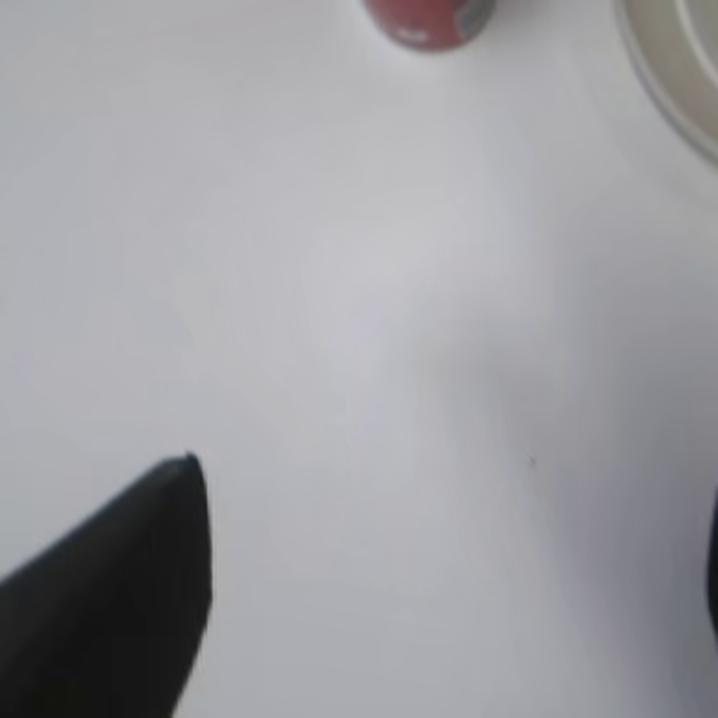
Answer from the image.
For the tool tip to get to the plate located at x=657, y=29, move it 7.7 centimetres right, 4.7 centimetres up and 25.3 centimetres forward.
